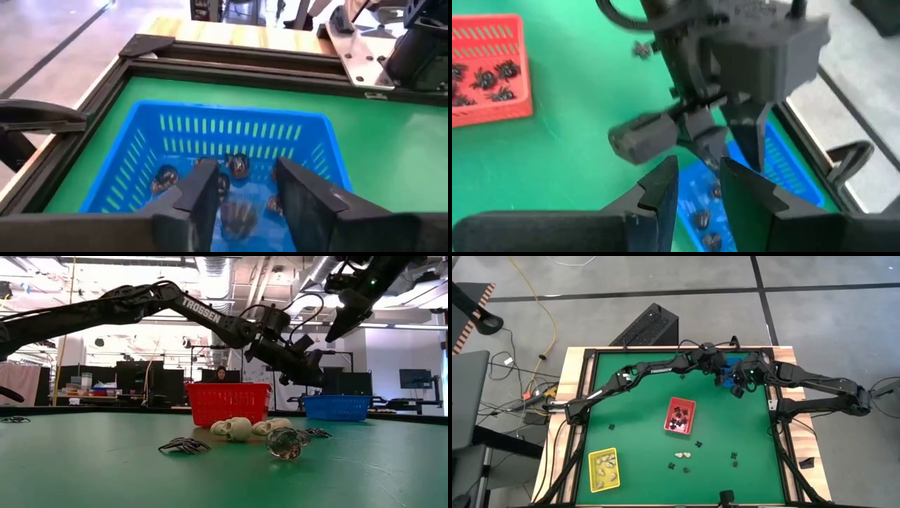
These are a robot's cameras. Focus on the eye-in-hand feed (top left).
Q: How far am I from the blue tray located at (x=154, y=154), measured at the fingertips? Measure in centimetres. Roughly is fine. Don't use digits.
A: Twelve centimetres.
